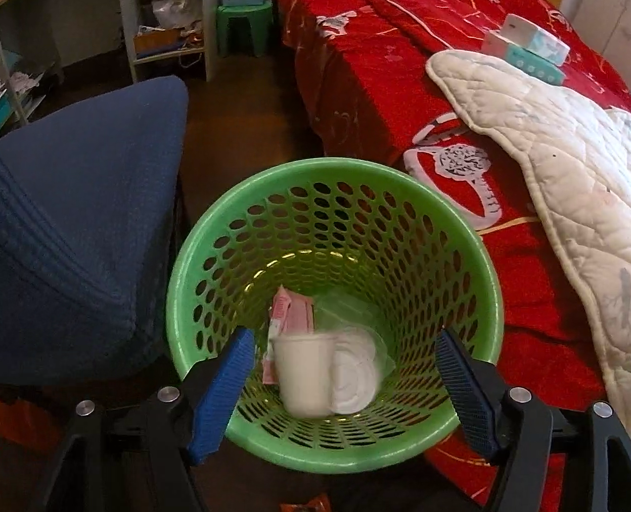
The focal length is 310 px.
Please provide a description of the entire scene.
The photograph shows an indoor room in which a green perforated plastic basket, holding a white cup, a pink packet and other light-coloured items, stands between the two jaws of a gripper. To the right is a bed with a red patterned cover and a white quilted cloth, and to the left is a piece of furniture covered in dark blue fabric. Shelves and a green stool are visible in the background.
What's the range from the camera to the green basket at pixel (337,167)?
Roughly 29.0 centimetres
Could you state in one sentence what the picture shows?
The picture shows a gripper positioned at a green plastic basket containing a few discarded-looking items, beside a bed with a red cover.
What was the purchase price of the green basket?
The photograph cannot tell that.
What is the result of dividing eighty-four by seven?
Twelve.
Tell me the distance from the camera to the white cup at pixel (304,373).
Roughly 32.2 centimetres
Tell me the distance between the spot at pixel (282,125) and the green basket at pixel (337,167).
Roughly 84.1 centimetres
